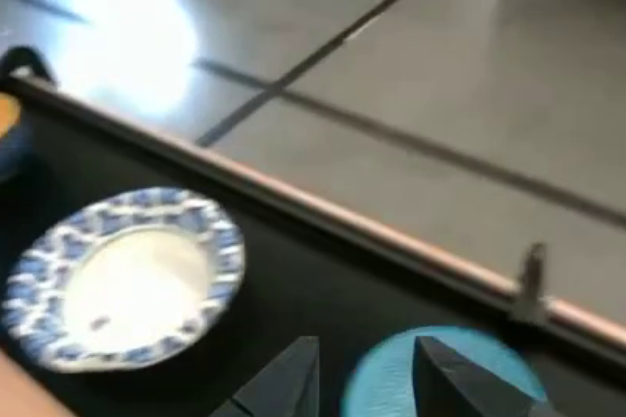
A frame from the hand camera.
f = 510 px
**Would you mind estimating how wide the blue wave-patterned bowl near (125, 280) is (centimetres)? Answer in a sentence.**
I'd say 16.6 cm.

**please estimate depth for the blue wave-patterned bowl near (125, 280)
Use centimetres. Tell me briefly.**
Roughly 39.0 cm from the viewpoint.

